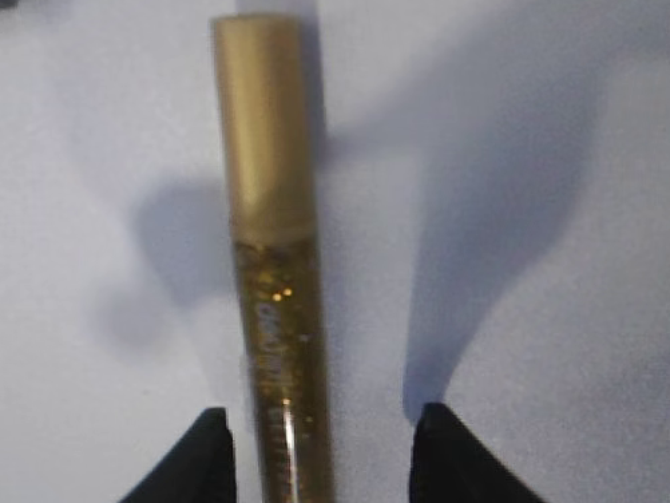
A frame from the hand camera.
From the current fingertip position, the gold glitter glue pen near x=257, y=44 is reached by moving one centimetre left, seven centimetres up and zero centimetres back.
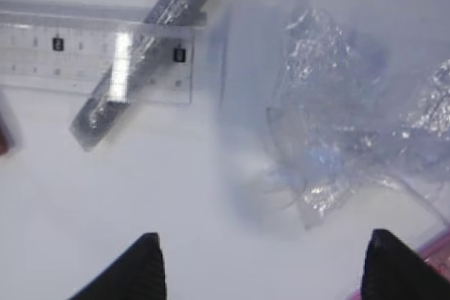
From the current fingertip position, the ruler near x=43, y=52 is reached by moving nine centimetres left, three centimetres up and nine centimetres forward.
